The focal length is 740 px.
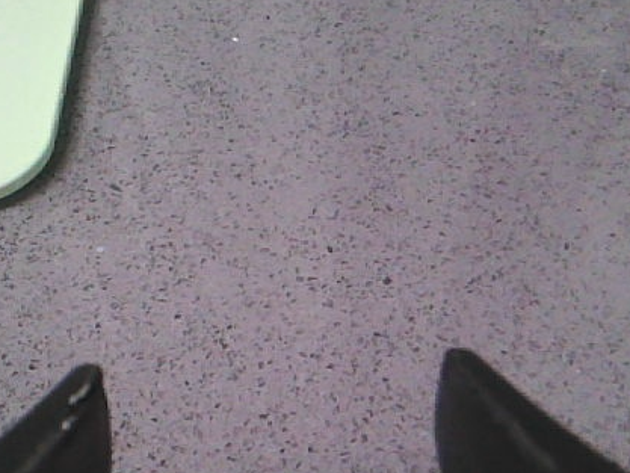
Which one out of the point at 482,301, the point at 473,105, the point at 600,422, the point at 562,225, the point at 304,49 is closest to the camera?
the point at 600,422

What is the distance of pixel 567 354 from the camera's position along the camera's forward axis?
0.275 m

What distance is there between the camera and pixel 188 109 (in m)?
0.351

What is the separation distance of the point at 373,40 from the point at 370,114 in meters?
0.055

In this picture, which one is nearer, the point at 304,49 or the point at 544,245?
the point at 544,245

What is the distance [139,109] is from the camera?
0.351m

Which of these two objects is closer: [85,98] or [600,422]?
[600,422]

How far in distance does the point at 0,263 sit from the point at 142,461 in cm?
10.6

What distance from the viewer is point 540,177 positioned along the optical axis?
0.325 meters

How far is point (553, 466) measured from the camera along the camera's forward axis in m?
0.083

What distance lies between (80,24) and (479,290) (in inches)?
9.95

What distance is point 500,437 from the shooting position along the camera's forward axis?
90 millimetres

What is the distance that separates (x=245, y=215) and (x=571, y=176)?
0.140 meters

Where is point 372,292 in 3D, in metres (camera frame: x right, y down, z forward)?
(0.022, 0.021, 0.289)

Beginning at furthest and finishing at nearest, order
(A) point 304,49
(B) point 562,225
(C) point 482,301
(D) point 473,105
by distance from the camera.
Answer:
(A) point 304,49
(D) point 473,105
(B) point 562,225
(C) point 482,301

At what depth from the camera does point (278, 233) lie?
0.306m

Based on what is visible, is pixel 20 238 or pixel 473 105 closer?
pixel 20 238

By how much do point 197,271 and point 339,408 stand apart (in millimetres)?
79

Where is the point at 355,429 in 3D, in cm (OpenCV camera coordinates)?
(1.4, 6.5, 25.6)

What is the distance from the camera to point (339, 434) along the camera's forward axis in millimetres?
255

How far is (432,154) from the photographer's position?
33.3 cm

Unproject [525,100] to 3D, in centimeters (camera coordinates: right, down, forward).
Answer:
(9.8, -6.4, 35.4)

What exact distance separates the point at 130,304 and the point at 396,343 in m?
0.102
